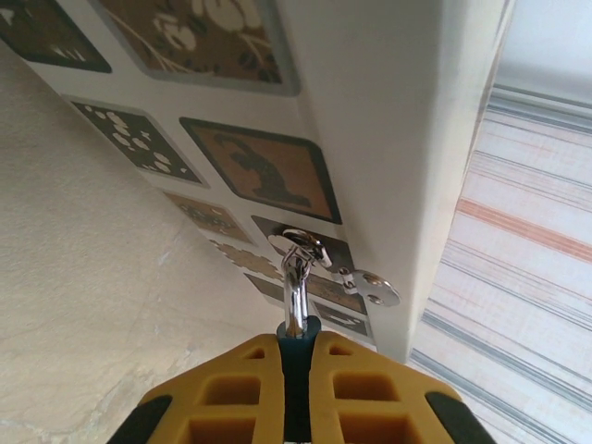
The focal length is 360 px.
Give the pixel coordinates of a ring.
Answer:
(298, 242)

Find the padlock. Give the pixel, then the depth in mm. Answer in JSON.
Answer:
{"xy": [300, 335], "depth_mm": 85}

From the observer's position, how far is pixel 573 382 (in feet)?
1.858

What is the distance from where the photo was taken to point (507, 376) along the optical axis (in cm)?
59.7

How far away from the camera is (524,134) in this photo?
0.708 m

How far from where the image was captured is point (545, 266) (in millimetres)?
628

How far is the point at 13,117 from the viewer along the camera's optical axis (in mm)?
100

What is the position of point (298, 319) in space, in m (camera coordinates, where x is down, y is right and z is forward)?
(0.024, 0.001, 0.086)

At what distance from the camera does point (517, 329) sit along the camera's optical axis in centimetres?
61.3

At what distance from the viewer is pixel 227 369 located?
0.073 metres

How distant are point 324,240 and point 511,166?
752mm

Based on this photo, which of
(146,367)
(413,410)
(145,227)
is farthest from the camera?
(146,367)

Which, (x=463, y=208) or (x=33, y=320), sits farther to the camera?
(x=463, y=208)

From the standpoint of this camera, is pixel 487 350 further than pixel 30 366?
Yes

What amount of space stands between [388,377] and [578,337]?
0.701 meters

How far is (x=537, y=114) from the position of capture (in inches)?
27.81

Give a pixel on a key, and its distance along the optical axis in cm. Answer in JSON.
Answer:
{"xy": [375, 288], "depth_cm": 9.7}

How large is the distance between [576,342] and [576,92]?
46.6 cm

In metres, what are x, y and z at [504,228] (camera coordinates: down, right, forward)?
(0.016, 0.398, 0.670)

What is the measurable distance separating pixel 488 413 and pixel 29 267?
69.7 centimetres
